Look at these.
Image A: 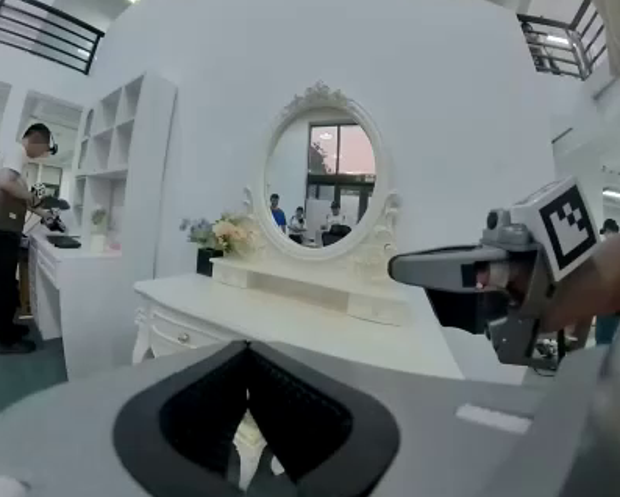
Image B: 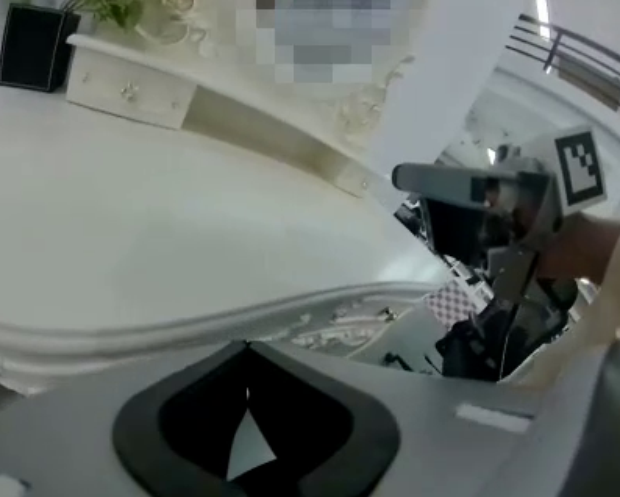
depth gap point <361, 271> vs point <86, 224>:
21.0 cm
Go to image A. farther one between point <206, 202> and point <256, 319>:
point <206, 202>
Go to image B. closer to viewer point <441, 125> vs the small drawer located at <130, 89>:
the small drawer located at <130, 89>
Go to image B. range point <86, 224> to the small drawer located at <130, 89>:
23.3 cm
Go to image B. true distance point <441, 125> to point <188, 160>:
103.0 cm
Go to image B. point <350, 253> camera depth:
34.6 cm
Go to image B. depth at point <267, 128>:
48.4 cm
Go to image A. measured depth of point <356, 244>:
89.6 cm
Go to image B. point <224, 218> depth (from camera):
22.4 cm
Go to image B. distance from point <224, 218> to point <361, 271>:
19.4 cm
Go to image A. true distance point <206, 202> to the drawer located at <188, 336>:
75.2 cm
